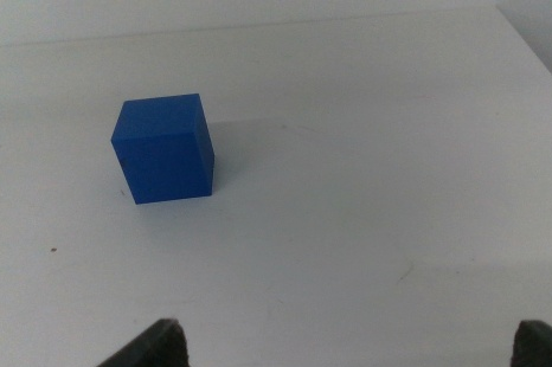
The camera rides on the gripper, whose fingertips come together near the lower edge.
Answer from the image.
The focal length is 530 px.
Relative to my gripper, is the blue cube on the left or the right? -> Left
